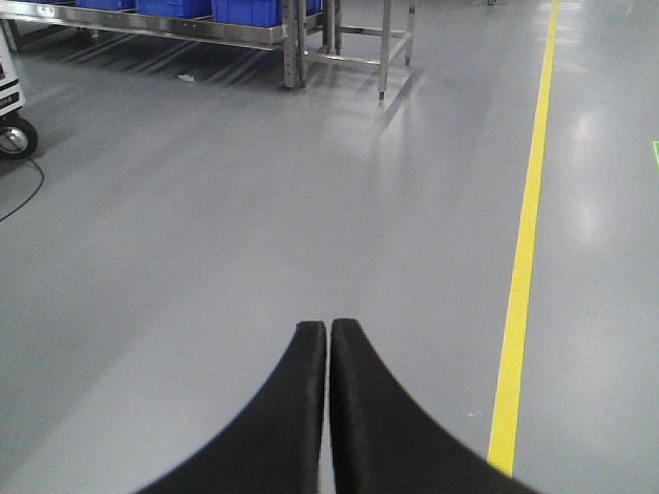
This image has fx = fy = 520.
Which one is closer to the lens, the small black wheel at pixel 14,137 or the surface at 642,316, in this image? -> The surface at 642,316
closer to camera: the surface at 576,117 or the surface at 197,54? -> The surface at 576,117
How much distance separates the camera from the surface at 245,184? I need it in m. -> 2.09 m
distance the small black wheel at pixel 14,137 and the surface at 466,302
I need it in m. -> 1.96 m
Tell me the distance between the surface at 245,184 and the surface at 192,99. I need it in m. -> 0.97 m
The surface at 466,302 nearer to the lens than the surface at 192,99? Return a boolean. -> True
